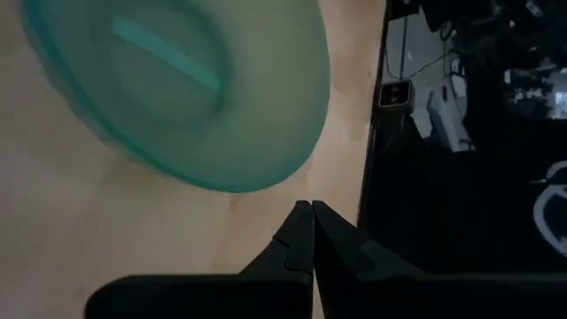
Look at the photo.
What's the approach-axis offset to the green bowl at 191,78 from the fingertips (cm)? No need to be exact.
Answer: About 12 cm
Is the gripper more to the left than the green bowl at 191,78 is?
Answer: No
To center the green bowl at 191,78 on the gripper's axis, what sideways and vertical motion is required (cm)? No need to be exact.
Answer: Left 8 cm and up 4 cm
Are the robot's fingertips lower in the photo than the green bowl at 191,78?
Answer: Yes
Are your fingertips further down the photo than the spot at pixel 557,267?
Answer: No
